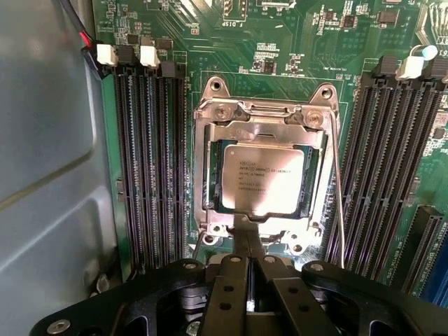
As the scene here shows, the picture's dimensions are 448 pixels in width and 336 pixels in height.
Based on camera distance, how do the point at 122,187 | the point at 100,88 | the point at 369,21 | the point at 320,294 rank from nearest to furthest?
the point at 320,294, the point at 369,21, the point at 100,88, the point at 122,187

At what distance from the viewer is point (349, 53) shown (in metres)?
0.13

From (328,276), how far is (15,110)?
5.06 inches

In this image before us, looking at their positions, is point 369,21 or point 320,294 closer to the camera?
point 320,294

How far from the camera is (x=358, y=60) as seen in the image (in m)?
0.13

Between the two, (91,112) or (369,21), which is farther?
(91,112)

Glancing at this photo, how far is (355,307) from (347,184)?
0.258ft

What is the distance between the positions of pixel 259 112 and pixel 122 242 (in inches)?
4.92

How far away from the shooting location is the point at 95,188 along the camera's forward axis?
0.16 meters

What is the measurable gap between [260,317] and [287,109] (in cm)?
9.5

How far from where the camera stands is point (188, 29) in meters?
0.13

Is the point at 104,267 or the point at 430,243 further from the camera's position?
the point at 104,267

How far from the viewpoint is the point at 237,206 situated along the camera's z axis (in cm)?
15.8

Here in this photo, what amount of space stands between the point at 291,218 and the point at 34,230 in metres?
0.12

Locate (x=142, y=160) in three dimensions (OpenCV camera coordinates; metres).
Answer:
(-0.047, -0.006, 0.159)

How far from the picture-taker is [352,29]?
0.13m

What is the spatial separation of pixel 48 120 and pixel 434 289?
0.23 metres

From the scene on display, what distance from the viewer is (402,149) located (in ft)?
0.46

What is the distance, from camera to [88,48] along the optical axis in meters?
0.13

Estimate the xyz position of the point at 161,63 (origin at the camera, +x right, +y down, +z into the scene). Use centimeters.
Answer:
(-2.9, -5.0, 12.9)

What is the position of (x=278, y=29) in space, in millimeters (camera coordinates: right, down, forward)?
(26, -67, 130)

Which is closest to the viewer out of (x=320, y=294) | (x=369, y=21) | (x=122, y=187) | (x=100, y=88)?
(x=320, y=294)

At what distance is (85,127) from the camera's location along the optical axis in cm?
14.3
